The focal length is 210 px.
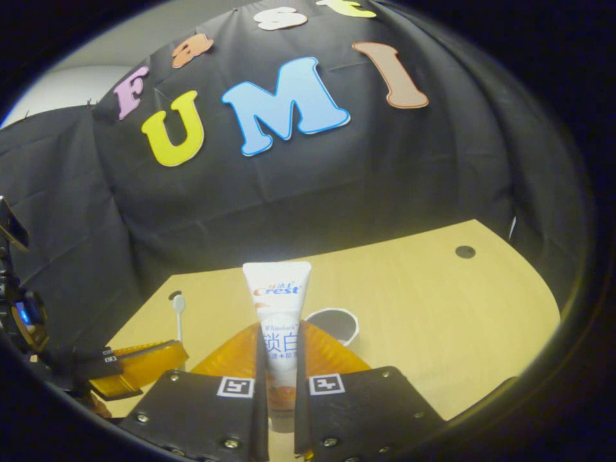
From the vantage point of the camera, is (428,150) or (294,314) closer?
(294,314)

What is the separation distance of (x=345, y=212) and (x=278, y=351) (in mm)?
552

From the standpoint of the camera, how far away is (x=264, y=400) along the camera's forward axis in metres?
0.06

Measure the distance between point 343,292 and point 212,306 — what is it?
1.055ft

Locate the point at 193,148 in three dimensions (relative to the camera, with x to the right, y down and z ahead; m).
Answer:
(-0.369, -0.331, 0.592)

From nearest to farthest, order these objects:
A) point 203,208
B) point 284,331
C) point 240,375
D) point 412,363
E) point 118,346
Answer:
point 240,375
point 284,331
point 412,363
point 118,346
point 203,208

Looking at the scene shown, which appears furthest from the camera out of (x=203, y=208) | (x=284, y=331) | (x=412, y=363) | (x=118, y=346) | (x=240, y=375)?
(x=203, y=208)

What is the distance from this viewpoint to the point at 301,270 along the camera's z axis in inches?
5.79

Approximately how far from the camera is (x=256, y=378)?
0.07 meters

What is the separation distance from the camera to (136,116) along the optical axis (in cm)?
52.9

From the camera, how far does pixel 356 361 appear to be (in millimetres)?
90

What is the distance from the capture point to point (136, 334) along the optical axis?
0.37m

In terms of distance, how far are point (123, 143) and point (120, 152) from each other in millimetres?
50

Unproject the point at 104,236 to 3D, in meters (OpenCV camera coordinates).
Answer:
(-0.922, -0.004, 0.634)

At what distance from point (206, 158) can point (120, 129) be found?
559 millimetres

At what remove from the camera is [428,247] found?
0.48 metres

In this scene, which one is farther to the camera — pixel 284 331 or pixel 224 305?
pixel 224 305

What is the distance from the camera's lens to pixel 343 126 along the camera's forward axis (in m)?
0.52

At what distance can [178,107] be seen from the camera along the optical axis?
524 millimetres

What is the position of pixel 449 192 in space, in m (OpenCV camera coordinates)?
(0.465, -0.153, 0.566)

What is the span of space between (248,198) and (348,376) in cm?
64.1

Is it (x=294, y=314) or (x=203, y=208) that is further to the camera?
(x=203, y=208)

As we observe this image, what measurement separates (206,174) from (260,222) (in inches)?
10.40
